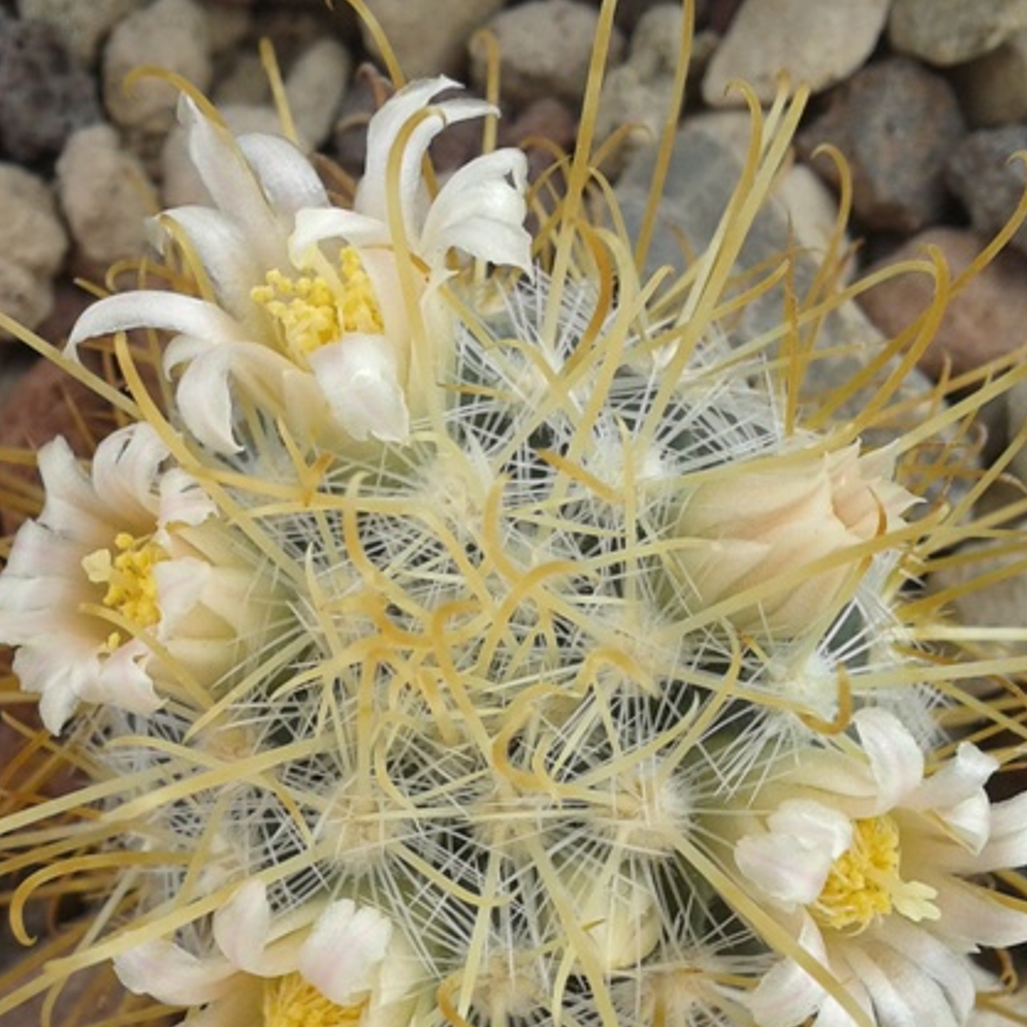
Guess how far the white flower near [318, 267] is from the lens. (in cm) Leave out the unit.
10.3
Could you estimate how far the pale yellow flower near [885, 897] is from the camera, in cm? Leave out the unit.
10.0
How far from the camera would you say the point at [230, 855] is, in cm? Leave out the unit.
10.7
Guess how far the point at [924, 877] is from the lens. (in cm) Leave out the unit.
10.5
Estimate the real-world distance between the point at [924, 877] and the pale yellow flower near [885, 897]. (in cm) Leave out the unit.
0.6
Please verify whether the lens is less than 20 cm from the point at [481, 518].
Yes
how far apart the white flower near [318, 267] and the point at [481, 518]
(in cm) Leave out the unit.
1.2
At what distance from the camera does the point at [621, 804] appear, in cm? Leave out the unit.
10.1
